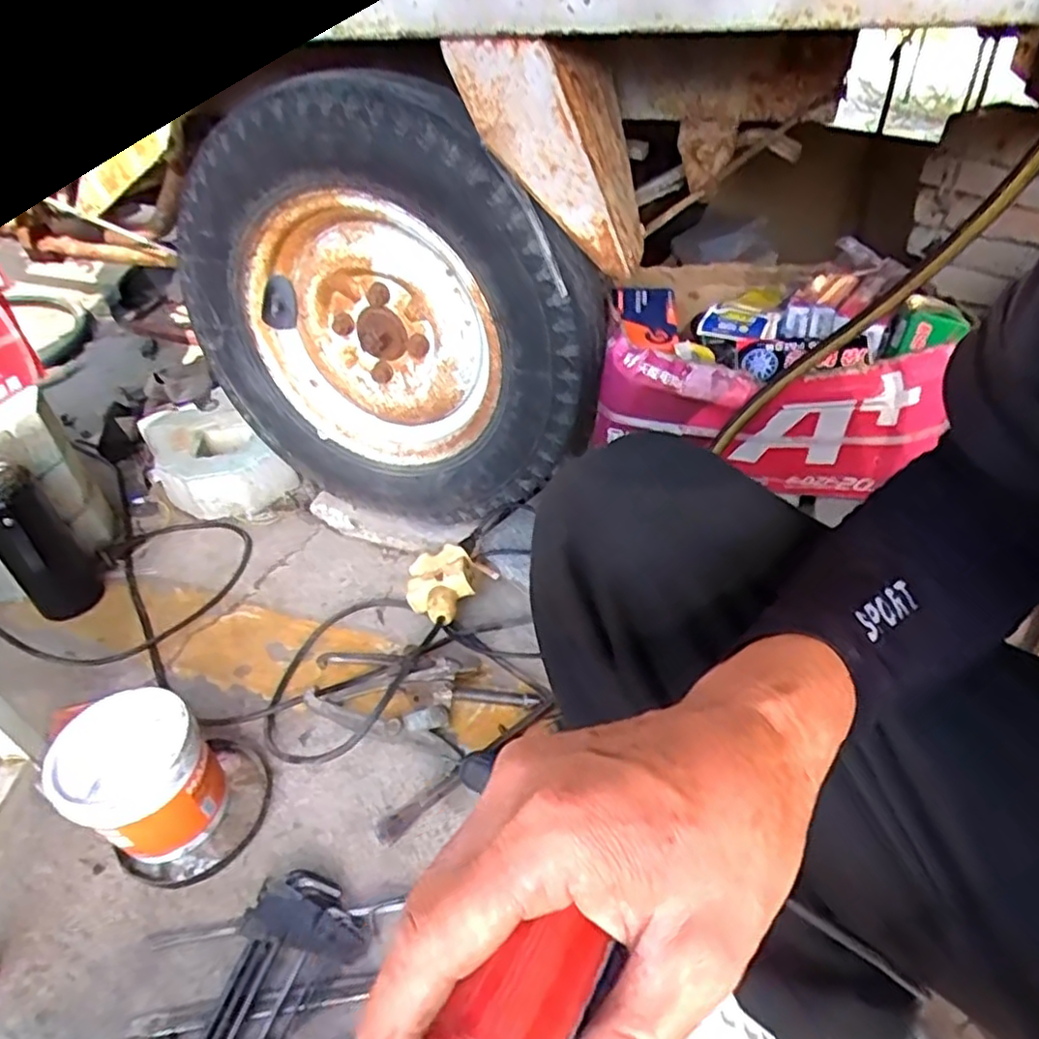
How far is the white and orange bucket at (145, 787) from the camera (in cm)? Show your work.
Endpoints: (41, 778), (227, 778)
True span ≈ 17.5 cm
Span in the image = 227 - 41 = 186 px
Focal length ≈ 710 px
Distance from the camera = focal length * true span / span in the image = 710 * 17.5 / 186 = 66.8 cm
